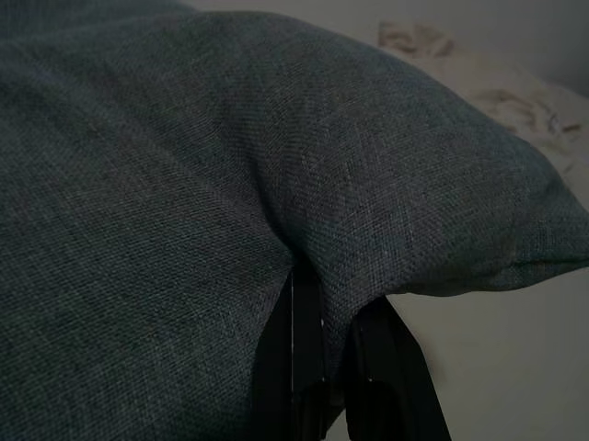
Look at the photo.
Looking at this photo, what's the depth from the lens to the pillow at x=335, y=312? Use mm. Approximately 77 mm
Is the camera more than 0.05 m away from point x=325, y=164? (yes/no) Yes
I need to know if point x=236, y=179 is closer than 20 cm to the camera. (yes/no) Yes
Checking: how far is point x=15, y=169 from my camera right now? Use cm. Approximately 9.2 cm
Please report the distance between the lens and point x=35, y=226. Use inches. Approximately 3.3 in
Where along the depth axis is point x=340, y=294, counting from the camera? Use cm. Approximately 7.7 cm
